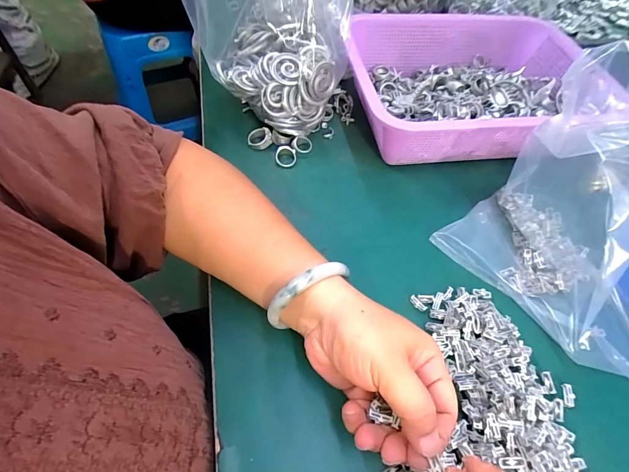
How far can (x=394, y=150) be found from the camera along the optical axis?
1.220ft

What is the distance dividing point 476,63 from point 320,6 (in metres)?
0.24

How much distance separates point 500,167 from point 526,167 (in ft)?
0.20

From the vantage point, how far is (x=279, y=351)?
10.97 inches

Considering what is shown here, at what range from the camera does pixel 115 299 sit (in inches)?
8.76

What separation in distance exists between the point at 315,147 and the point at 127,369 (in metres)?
0.30

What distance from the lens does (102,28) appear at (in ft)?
3.13

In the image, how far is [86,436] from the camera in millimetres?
173

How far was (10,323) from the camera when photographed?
0.16 meters

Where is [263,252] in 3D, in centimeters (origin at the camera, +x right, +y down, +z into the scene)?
(-3.6, 1.1, 24.9)

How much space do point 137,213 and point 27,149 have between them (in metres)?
0.07

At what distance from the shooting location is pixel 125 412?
0.19 metres

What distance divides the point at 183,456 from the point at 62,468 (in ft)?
0.24

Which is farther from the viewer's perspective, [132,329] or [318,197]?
[318,197]

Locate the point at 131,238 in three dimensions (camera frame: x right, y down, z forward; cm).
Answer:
(-13.7, 0.1, 26.1)

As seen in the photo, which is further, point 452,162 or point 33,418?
point 452,162

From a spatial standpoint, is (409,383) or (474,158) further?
(474,158)

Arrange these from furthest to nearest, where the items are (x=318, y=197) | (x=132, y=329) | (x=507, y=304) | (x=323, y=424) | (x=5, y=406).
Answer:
(x=318, y=197), (x=507, y=304), (x=323, y=424), (x=132, y=329), (x=5, y=406)

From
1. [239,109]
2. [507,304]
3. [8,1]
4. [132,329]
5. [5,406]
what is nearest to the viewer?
[5,406]

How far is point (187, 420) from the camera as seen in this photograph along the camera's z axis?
0.23 metres

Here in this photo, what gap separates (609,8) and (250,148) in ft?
2.55

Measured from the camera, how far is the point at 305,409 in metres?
0.26

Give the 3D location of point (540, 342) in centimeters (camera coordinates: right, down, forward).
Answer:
(19.2, 9.0, 29.7)
